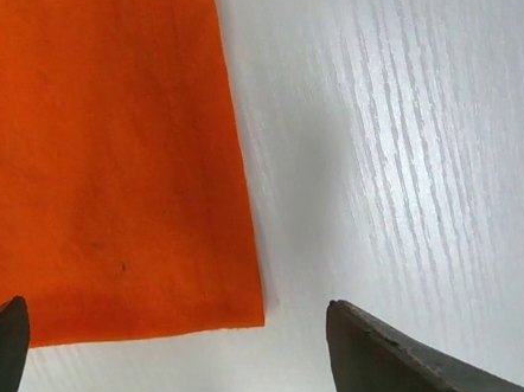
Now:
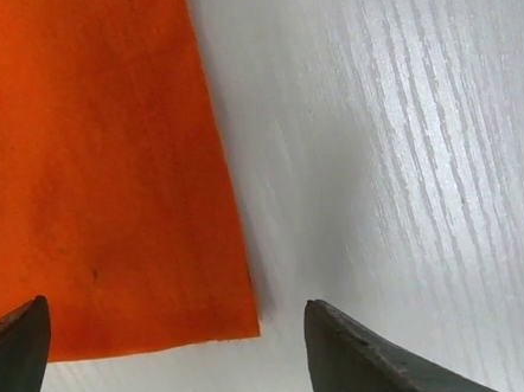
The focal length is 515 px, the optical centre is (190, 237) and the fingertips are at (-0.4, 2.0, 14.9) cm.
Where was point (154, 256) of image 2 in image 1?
[178, 253]
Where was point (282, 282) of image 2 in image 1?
[284, 280]
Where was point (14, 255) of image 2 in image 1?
[53, 247]
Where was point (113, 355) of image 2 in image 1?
[137, 338]
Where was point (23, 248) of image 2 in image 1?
[61, 241]
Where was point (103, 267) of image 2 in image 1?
[131, 260]
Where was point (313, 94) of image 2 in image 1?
[307, 96]
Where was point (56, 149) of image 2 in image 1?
[99, 157]
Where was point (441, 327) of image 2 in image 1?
[417, 326]
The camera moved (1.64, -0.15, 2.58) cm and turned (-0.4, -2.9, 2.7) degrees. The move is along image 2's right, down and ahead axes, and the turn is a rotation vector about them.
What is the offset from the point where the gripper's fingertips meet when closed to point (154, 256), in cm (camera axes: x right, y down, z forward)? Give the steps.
In image 1: (178, 253)
Lens distortion: small
Corrected for the turn = (178, 253) rotated by (0.4, 2.9, -2.7) degrees = (205, 249)
Disparity in x = 205 − 154 = 51 px
Pixels from centre = 205 − 190 = 15 px
Depth = (focal length × move right − pixels from centre × move ahead) / disparity = (515 × 1.64 − 15 × 2.58) / 51 = (844.6 − 38.7) / 51 = 805.9 / 51 = 15.8 cm
Right of the camera = (x − centre x) × depth / focal length = (154 − 190) × 15.8 / 515 = -1.1 cm
Down from the camera = (y − centre y) × depth / focal length = (256 − 237) × 15.8 / 515 = 0.6 cm
From the fingertips = (right, down, depth) − fingertips = (-1.1, 0.6, 15.8) − (-0.4, 2.0, 14.9) = (-0.7, -1.4, 0.9) cm
Would closing now pinch that exact spot? no
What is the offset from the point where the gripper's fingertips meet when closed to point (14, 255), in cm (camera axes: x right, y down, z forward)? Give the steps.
In image 1: (53, 247)
Lens distortion: small
Corrected for the turn = (53, 247) rotated by (0.4, 2.9, -2.7) degrees = (81, 249)
Disparity in x = 81 − 14 = 67 px
Pixels from centre = 81 − 190 = -109 px
Depth = (focal length × move right − pixels from centre × move ahead) / disparity = (515 × 1.64 − (-109) × 2.58) / 67 = (844.6 − (-281.22)) / 67 = 1125.82 / 67 = 16.8 cm
Right of the camera = (x − centre x) × depth / focal length = (14 − 190) × 16.8 / 515 = -5.7 cm
Down from the camera = (y − centre y) × depth / focal length = (255 − 237) × 16.8 / 515 = 0.6 cm
From the fingertips = (right, down, depth) − fingertips = (-5.7, 0.6, 16.8) − (-0.4, 2.0, 14.9) = (-5.3, -1.4, 1.9) cm
Would closing now pinch that exact spot? no
